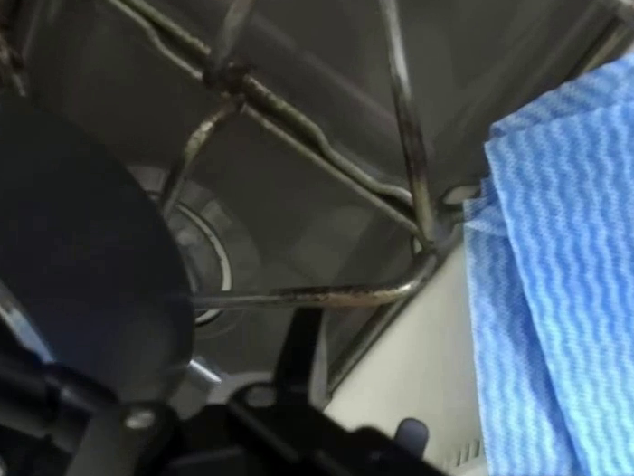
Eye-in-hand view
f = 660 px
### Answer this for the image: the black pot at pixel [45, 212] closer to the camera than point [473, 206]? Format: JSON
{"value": true}

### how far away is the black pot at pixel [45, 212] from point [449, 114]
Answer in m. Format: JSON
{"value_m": 0.150}

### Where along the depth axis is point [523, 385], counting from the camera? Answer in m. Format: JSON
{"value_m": 0.261}

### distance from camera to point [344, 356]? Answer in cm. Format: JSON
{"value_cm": 32.4}

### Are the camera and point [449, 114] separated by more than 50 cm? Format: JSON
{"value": false}

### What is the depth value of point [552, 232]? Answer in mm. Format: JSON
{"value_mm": 245}

